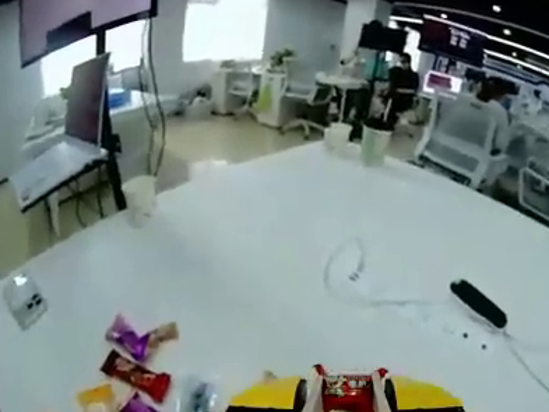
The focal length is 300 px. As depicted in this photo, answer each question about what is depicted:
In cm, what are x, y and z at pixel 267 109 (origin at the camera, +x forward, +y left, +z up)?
(389.6, 13.9, 130.6)

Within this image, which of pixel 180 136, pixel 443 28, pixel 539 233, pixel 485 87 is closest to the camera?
pixel 539 233

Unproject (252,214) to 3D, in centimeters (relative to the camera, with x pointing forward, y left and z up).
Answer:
(60.1, 4.6, -1.6)

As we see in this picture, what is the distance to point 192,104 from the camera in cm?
442.4

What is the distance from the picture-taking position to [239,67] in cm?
430.5

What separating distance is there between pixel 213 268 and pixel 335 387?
0.376 m

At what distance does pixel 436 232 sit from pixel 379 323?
29.7 cm

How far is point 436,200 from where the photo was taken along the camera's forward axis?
0.677m

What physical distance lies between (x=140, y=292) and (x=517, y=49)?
21.726ft

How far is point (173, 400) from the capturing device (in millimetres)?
268

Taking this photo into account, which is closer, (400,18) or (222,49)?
(222,49)

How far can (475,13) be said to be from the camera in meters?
3.657

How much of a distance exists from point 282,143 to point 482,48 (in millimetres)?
2358

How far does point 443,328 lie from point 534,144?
7.676 feet

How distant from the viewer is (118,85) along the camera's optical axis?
3.691 meters

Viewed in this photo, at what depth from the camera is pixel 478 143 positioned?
1.481 m

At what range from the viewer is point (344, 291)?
41.6 centimetres

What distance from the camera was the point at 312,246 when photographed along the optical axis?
1.666ft

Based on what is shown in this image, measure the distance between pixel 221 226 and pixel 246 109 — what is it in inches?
165.15

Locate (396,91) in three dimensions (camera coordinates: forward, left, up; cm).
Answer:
(363.8, -158.1, 163.8)

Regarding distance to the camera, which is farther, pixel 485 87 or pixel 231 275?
pixel 485 87

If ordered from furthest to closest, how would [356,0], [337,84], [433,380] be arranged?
[356,0], [337,84], [433,380]

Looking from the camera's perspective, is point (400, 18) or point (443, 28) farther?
point (400, 18)
